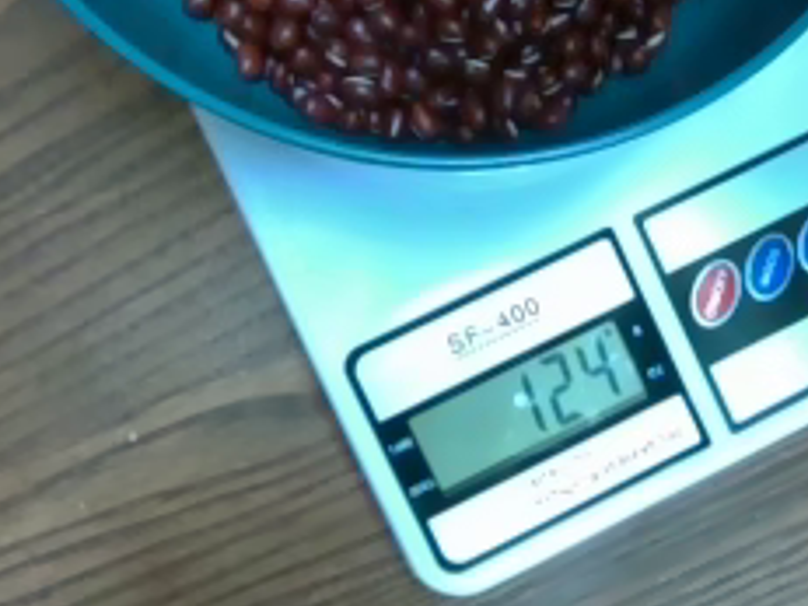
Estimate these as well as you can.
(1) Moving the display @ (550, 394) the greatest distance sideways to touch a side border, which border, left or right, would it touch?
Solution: left
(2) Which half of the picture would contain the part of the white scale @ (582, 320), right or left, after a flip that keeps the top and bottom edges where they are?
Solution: left
